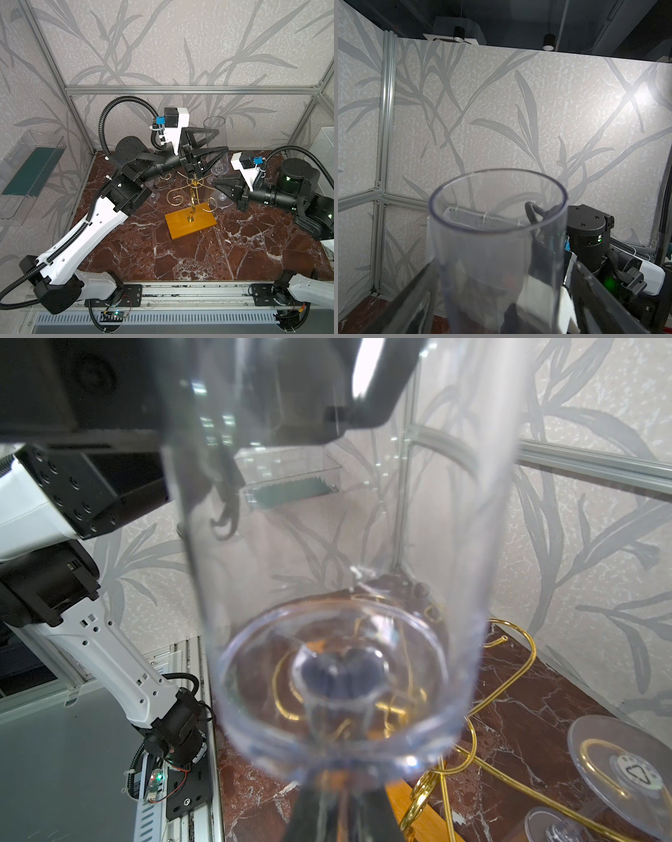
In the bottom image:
Relative to the camera, is the surface at (538, 545) nearer than the surface at (15, 389)?
(A) Yes (B) No
=> B
What's the 3D distance the surface at (349, 745) to the surface at (14, 522)?
(A) 29.4 cm (B) 62.4 cm
=> A
what depth is the surface at (647, 401) at
(A) 41.6 cm (B) 28.9 cm
=> A
So is the surface at (349, 745) further from the camera than 10 cm, would you say?
(A) Yes (B) No
=> B
